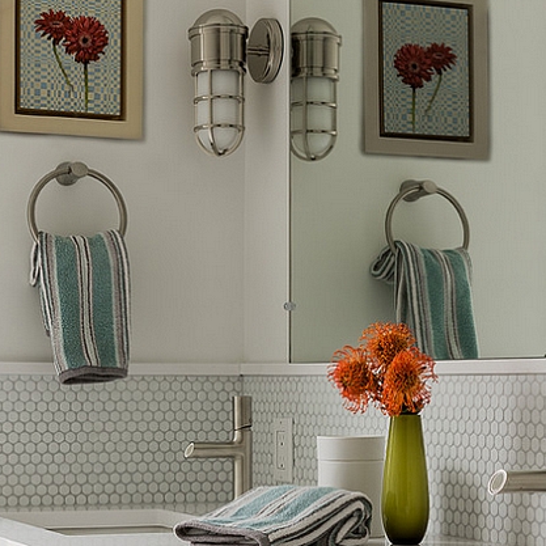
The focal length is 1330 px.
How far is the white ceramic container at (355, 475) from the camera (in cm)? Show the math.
Endpoints: (372, 435), (373, 537)
Actual span ≈ 15.7 cm
Apparent span = √((373 − 372)² + (537 − 435)²) = 102 px
Depth = focal length × actual span / apparent span = 1330 × 15.7 / 102 = 204.7 cm
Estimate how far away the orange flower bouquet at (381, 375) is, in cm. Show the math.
Endpoints: (327, 374), (436, 375)
Actual span ≈ 16.1 cm
Apparent span = √((436 − 327)² + (375 − 374)²) = 109 px
Depth = focal length × actual span / apparent span = 1330 × 16.1 / 109 = 196.4 cm
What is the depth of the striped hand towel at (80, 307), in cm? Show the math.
Endpoints: (78, 235), (82, 383)
Actual span ≈ 28.0 cm
Apparent span = √((82 − 78)² + (383 − 235)²) = 148 px
Depth = focal length × actual span / apparent span = 1330 × 28.0 / 148 = 251.6 cm
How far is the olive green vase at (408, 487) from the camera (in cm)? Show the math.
Endpoints: (405, 413), (405, 545)
Actual span ≈ 19.0 cm
Apparent span = 545 − 413 = 132 px
Depth = focal length × actual span / apparent span = 1330 × 19.0 / 132 = 191.4 cm
